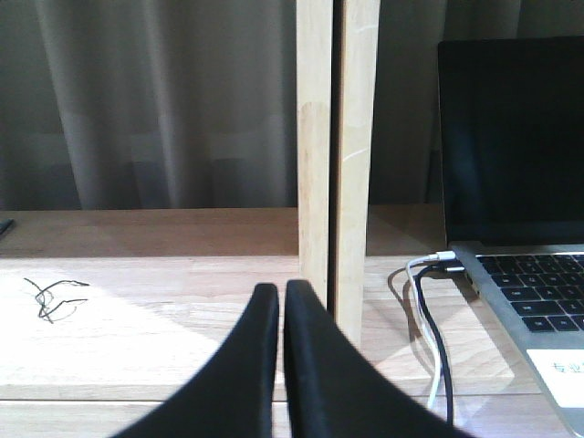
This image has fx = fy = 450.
Is pixel column 556, row 378 out past 64 cm from the camera? Return JSON. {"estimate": false}
distance from pixel column 217, row 400 to pixel column 481, row 397? (in cm) Return JSON. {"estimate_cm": 32.7}
Work out how far pixel column 472, row 408 is from pixel column 556, row 378. (in cm) Return JSON. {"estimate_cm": 6.2}
